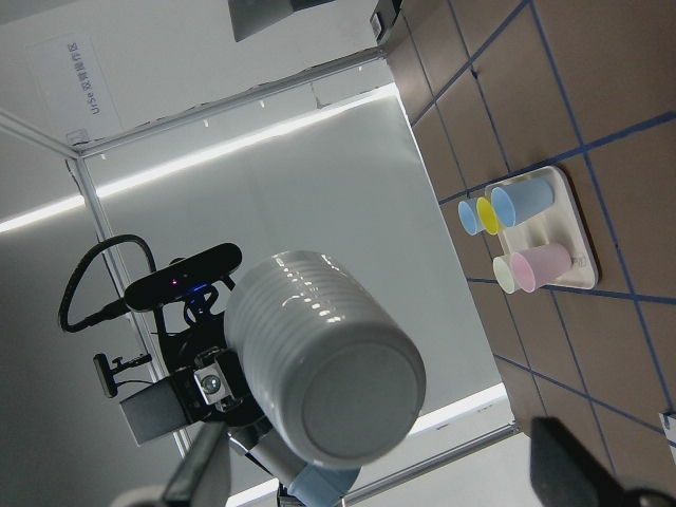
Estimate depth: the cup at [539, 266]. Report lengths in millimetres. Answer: 854 mm
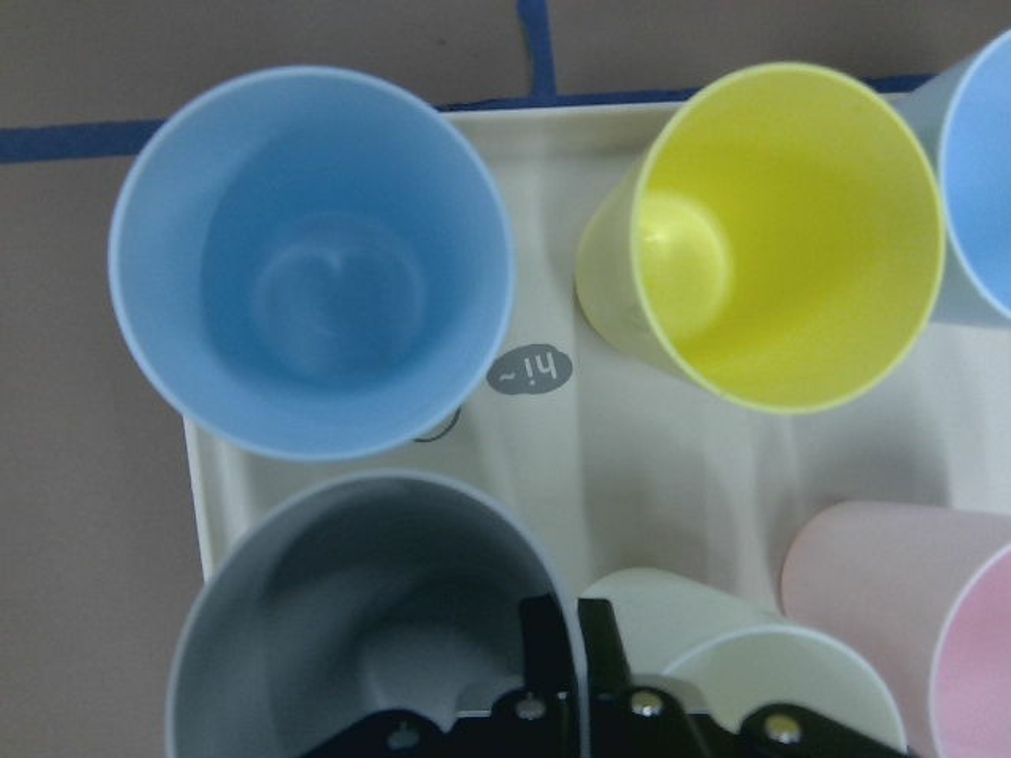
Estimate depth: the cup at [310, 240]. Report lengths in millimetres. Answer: 215 mm
